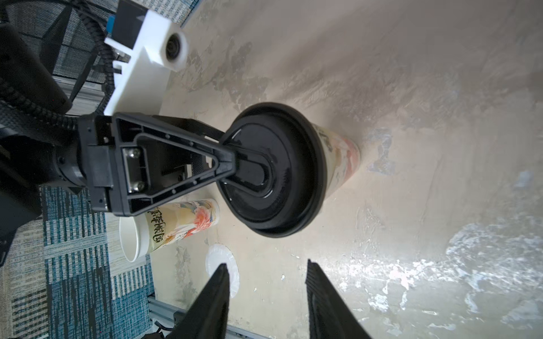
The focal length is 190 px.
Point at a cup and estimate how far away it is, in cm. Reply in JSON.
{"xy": [148, 231], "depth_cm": 31.3}
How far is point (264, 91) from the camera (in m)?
0.352
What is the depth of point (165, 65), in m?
0.161
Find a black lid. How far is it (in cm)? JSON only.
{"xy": [264, 197], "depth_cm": 12.5}
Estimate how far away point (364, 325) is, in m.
0.260
